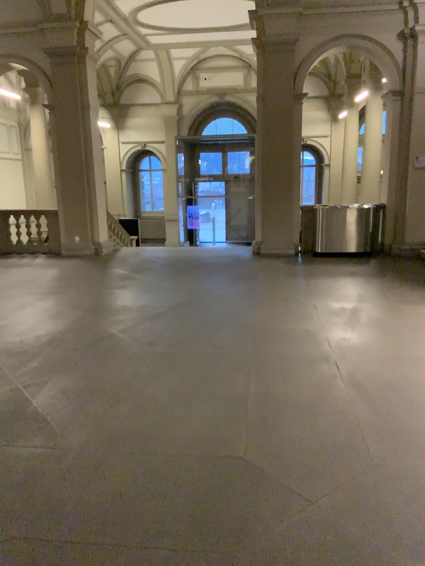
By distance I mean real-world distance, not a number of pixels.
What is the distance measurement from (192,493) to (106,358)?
2073 mm

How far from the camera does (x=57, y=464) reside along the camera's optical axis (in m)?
2.67

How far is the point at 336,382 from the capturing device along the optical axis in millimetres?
3668

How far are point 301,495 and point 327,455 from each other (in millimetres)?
400

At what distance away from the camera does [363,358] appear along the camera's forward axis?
4.16m

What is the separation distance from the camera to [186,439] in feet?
9.51

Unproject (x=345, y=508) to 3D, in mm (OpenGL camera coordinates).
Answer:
(642, -1113, -2268)

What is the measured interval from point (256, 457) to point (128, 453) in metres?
0.75

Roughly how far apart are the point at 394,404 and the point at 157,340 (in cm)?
233

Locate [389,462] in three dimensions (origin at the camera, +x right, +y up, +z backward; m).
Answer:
(0.99, -1.03, -2.63)

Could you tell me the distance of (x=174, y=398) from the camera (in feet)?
11.4

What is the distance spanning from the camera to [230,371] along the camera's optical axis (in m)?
3.94

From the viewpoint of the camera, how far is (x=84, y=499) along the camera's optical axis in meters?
2.37

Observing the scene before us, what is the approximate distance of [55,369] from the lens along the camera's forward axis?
4.02 m

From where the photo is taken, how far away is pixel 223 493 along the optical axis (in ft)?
7.87

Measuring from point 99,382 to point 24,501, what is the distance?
1421mm

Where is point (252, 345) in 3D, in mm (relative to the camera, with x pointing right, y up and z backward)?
(393, -658, -4562)
